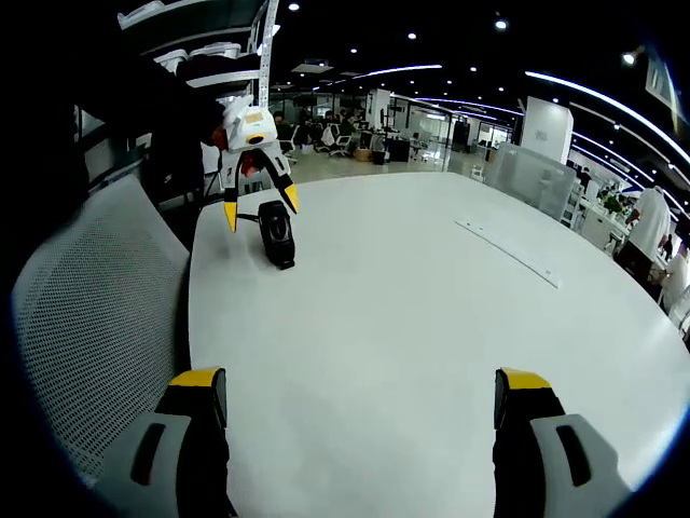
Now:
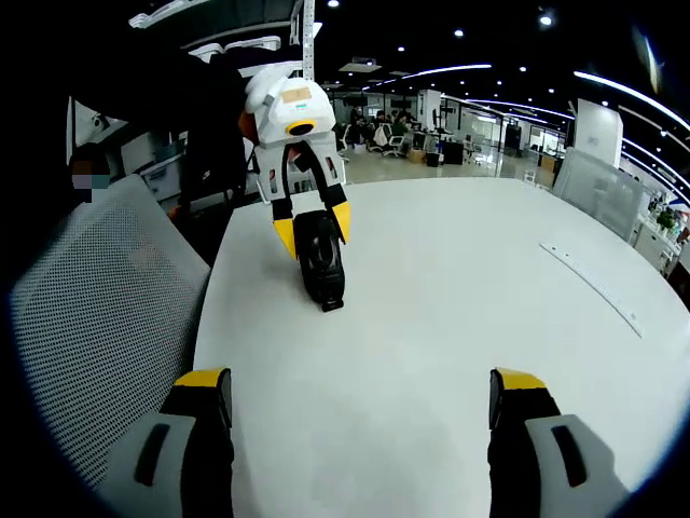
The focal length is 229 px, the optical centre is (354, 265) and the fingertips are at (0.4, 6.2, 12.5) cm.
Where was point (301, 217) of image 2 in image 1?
[262, 205]
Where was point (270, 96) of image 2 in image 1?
[238, 118]
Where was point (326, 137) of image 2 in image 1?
[273, 145]
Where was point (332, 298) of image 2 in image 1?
[286, 259]
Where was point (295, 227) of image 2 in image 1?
[259, 211]
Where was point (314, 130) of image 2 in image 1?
[264, 140]
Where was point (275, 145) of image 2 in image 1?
[238, 150]
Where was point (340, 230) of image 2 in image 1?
[291, 204]
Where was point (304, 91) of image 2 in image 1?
[259, 115]
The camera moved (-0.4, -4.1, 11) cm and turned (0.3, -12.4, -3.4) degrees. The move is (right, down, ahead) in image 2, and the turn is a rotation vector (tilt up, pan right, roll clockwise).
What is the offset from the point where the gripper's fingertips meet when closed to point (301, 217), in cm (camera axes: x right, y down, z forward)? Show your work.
In image 1: (262, 205)
Lens distortion: too large to triangulate
Estimated depth ≈ 24.1 cm
Right of the camera ≈ -5.8 cm
Down from the camera ≈ -5.2 cm
From the fingertips = (right, down, depth) - fingertips = (-5.8, -5.2, 24.1) - (0.4, 6.2, 12.5) = (-6.2, -11.4, 11.6) cm
Would closing now pinch that exact spot? no
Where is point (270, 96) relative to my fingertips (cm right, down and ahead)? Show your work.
In image 1: (238, 118)
Lens distortion: too large to triangulate
Estimated depth ≈ 14.9 cm
Right of the camera ≈ -7.3 cm
Down from the camera ≈ -14.6 cm
From the fingertips = (right, down, depth) - fingertips = (-7.3, -14.6, 14.9) - (0.4, 6.2, 12.5) = (-7.7, -20.8, 2.4) cm
Would closing now pinch that exact spot? no
